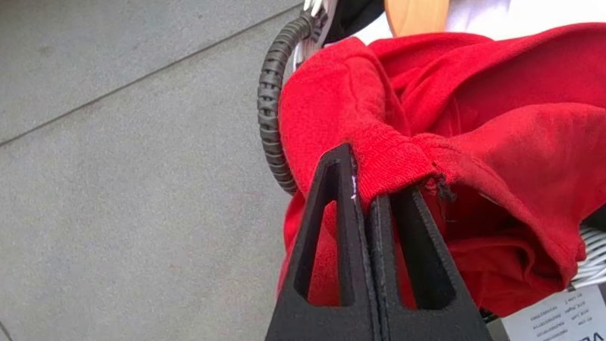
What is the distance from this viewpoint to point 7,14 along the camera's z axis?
2.077ft

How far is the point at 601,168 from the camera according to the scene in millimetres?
288

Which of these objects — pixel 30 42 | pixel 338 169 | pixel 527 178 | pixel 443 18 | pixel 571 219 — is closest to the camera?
pixel 338 169

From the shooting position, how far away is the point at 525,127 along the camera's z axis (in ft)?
0.745

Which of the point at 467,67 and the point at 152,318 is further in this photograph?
the point at 152,318

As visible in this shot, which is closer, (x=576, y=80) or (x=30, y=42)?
(x=576, y=80)

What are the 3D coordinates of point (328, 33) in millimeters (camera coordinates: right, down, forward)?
(19, -103, 375)

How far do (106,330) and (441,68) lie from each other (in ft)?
2.091

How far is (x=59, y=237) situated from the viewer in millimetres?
696

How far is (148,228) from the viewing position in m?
0.698

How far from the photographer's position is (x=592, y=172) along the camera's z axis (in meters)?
0.286

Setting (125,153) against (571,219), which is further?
(125,153)

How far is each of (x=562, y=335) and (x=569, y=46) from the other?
11.91 inches

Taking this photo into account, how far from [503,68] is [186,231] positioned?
50.9 cm

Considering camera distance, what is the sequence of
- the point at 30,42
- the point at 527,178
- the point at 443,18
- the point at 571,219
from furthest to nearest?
the point at 30,42
the point at 443,18
the point at 571,219
the point at 527,178

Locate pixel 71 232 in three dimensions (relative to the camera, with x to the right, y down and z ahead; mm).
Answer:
(-325, 87, 695)

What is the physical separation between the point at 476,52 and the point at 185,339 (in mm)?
609

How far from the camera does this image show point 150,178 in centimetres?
68.4

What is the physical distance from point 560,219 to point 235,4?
503 mm

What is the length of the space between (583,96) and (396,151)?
265 mm

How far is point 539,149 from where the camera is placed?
233mm

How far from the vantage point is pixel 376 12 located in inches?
14.86

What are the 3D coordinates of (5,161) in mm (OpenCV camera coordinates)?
(-401, -12, 671)
